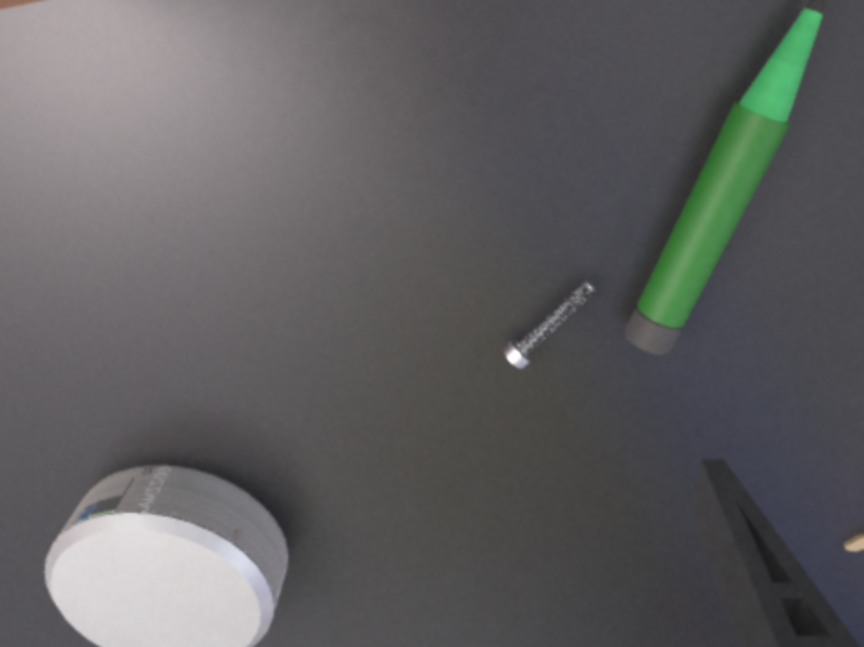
how far to the can from the fingertips
A rough figure will do.
Answer:
About 19 cm.
Estimate how far the marker sits to the left or right of the gripper tips. A rough figure will do.
Answer:
9 cm to the right to line up with the marker.
How far are you from the bolt? Measure from the fingertips. A rough figure will do.
Answer:
The fingertips are 15 cm from the bolt.
Tell me whether pixel column 575, row 533 sits left of the fingers. (yes/no)
Answer:
No
Is pixel column 493, row 379 within 3.6 cm of the gripper's line of approach? (yes/no)
Answer:
No
Compute the lateral displacement of pixel column 799, row 48 from the center of the fingertips. A rough figure will do.
Answer:
Something like 10 cm to the right.
